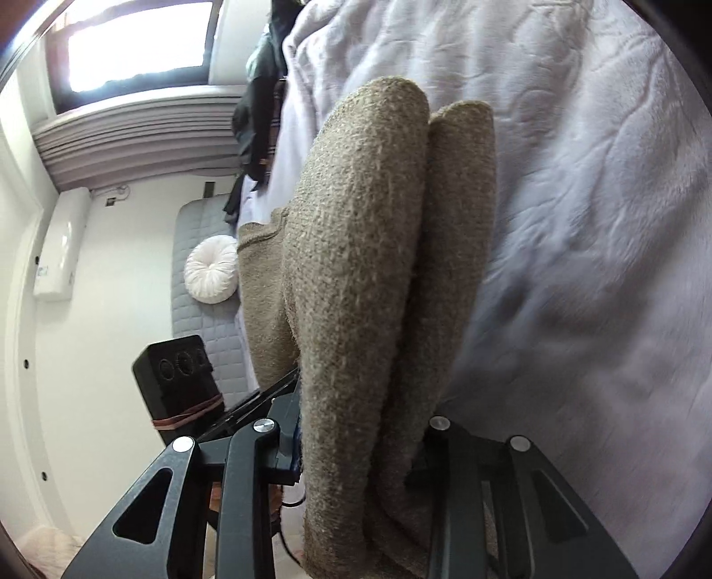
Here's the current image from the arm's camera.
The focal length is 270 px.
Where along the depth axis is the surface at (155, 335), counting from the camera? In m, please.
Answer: about 1.340 m
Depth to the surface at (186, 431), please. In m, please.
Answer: about 0.160 m
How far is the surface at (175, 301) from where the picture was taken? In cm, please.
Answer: about 130.2 cm
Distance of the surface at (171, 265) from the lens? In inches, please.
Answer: about 53.7 in
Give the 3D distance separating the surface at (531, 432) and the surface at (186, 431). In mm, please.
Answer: about 218 mm
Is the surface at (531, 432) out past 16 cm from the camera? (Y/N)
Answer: N
